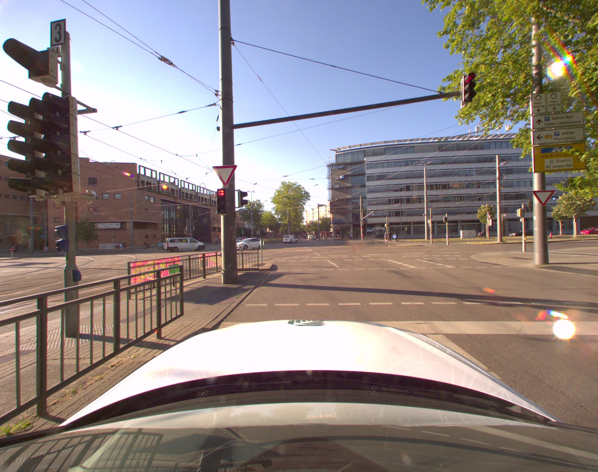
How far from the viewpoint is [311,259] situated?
14502 millimetres

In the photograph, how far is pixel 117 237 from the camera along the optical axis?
52.6 metres

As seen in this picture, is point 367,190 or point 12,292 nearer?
point 12,292

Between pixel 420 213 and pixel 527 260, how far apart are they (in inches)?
1984

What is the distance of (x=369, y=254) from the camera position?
1739cm

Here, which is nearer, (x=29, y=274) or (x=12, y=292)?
(x=12, y=292)

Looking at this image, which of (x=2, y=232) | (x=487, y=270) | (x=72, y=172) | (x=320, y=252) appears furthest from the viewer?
(x=2, y=232)

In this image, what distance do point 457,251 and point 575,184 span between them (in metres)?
9.08

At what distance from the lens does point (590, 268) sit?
28.4 ft

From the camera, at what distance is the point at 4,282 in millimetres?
9599

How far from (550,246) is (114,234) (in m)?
73.6

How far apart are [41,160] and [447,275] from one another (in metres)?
10.6

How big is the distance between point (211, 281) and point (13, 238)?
260 feet

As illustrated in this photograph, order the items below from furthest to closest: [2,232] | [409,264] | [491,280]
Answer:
[2,232], [409,264], [491,280]

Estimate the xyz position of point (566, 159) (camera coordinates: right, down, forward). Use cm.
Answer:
(1171, -331, 993)

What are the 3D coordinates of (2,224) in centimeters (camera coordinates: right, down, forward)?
(-6905, -235, 5135)

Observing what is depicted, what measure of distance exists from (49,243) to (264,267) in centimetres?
6894

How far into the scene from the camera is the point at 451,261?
40.0ft

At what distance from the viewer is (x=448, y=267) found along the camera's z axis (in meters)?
10.2

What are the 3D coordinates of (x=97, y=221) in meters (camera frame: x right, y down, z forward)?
(-47.74, -2.95, 51.97)

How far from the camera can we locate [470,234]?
132 ft

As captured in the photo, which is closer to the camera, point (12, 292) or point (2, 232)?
point (12, 292)

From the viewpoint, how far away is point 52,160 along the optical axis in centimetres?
334
